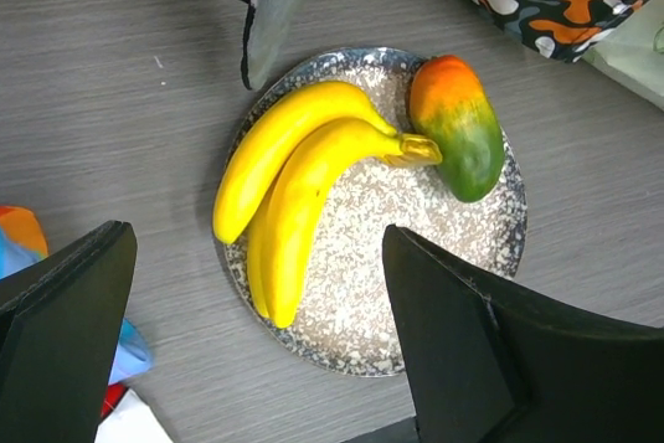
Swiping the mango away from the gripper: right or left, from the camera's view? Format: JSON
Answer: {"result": "right"}
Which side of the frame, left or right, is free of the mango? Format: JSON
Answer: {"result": "left"}
